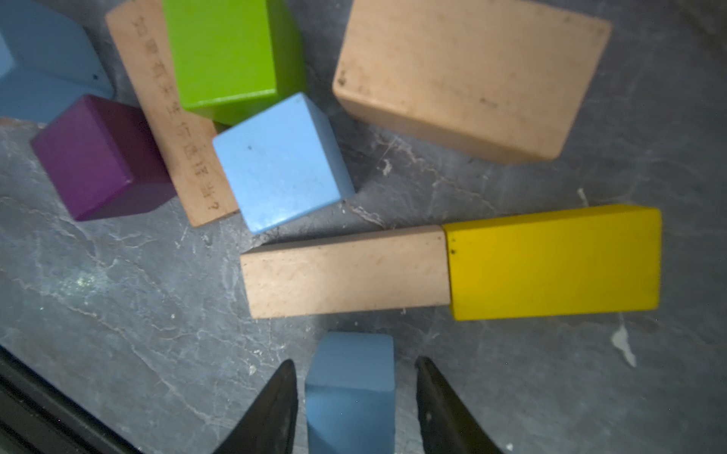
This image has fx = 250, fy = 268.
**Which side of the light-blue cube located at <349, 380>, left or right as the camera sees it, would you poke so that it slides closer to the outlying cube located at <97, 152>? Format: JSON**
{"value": "right"}

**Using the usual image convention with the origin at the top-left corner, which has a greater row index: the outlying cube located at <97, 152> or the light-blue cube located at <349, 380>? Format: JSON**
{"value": "the light-blue cube"}

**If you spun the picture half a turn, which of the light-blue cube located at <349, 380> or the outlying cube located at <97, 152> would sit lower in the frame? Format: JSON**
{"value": "the outlying cube"}

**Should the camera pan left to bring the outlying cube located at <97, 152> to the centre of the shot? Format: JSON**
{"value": "yes"}

